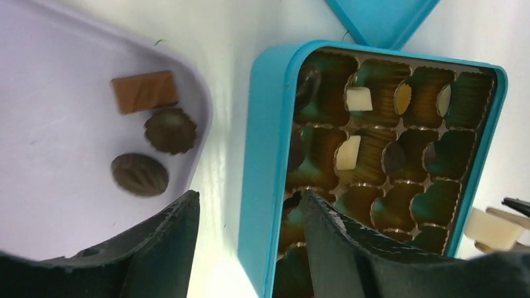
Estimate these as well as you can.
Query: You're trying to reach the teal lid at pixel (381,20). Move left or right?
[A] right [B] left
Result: A
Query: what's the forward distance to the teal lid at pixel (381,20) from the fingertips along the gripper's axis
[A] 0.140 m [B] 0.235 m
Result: A
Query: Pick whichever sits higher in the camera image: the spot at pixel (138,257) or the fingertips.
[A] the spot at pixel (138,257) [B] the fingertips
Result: B
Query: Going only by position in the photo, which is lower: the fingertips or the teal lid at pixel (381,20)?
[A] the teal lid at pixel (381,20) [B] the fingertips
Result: B
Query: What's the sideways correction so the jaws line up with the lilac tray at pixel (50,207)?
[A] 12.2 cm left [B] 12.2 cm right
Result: A
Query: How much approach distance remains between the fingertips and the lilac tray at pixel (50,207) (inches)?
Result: 0.3 in
